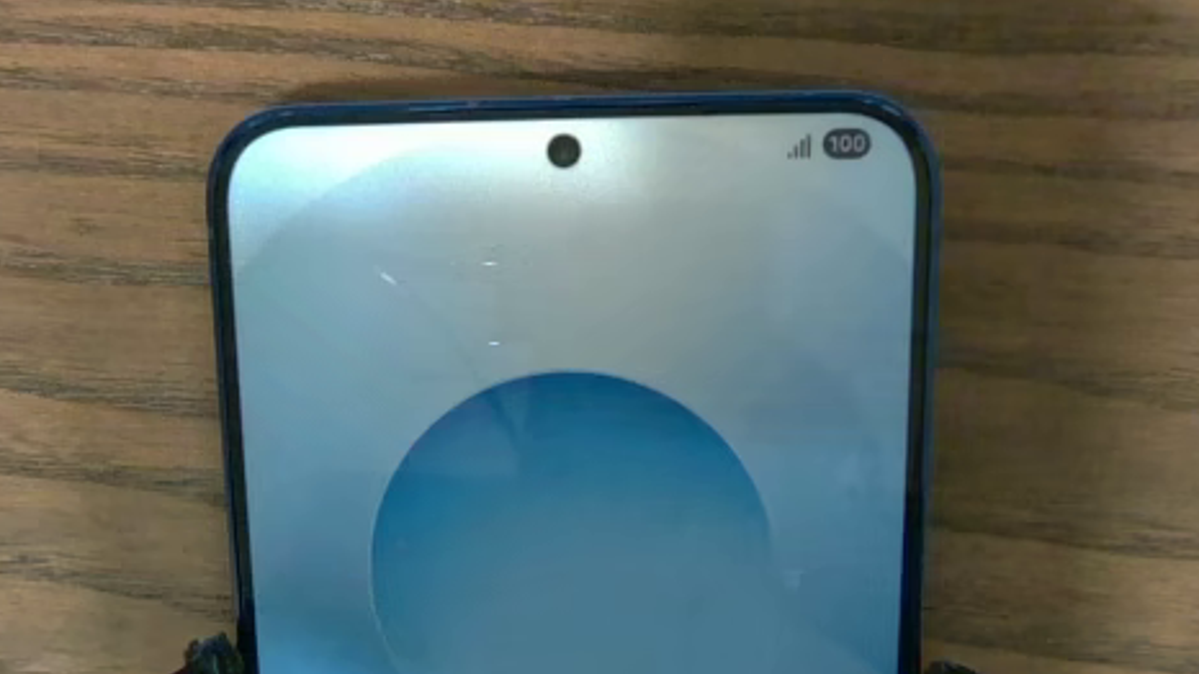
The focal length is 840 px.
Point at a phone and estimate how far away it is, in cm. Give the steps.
Pixel: (577, 299)
Endpoints: (230, 487), (924, 487)
Apparent size = 924 - 230 = 694 px
Actual size ≈ 7.7 cm
Depth = focal length · actual size / apparent size = 840 · 7.7 / 694 = 9.3 cm
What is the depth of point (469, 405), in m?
0.091
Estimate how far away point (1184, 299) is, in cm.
9.4
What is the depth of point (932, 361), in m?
0.093
